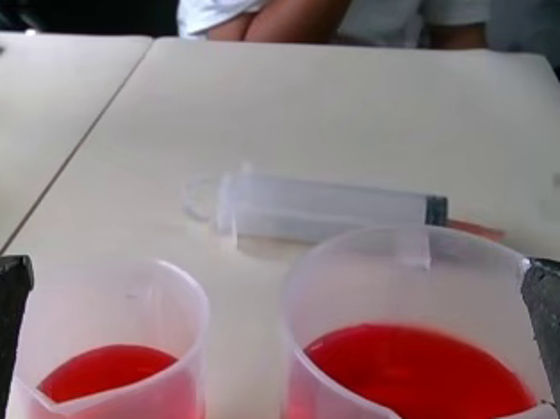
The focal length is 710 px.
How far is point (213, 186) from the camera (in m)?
0.480
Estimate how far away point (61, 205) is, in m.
0.465
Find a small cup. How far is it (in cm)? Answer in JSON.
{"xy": [111, 343], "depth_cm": 28.2}
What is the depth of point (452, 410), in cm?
25.7
